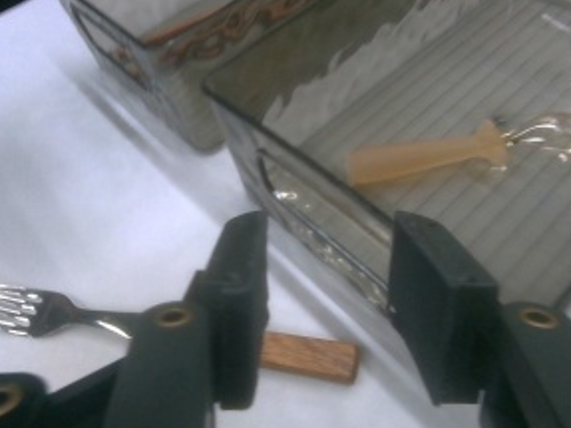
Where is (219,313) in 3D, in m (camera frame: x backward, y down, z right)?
(-0.074, 0.017, -0.011)

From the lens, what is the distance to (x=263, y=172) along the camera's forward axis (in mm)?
192

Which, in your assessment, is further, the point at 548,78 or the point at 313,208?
the point at 548,78

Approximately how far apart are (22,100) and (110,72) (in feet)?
0.245

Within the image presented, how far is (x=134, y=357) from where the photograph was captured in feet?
0.201

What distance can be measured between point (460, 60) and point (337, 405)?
0.220 m

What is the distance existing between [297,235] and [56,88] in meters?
0.234

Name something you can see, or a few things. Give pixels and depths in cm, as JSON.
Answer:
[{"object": "fork", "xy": [18, 309], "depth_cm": 22.3}, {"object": "bin wall", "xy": [321, 233], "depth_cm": 18.5}]

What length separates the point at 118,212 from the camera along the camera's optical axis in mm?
250

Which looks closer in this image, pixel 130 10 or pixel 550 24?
pixel 550 24

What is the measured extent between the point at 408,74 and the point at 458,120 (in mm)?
48

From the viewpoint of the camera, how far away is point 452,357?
0.248ft

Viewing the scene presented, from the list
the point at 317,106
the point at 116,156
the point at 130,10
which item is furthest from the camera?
the point at 130,10

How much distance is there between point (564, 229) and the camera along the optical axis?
200 mm

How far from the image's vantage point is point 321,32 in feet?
0.700

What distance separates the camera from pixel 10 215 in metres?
0.261

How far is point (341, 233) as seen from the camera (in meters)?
0.171

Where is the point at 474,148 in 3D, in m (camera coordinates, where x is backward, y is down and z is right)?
(-0.219, -0.033, 0.096)
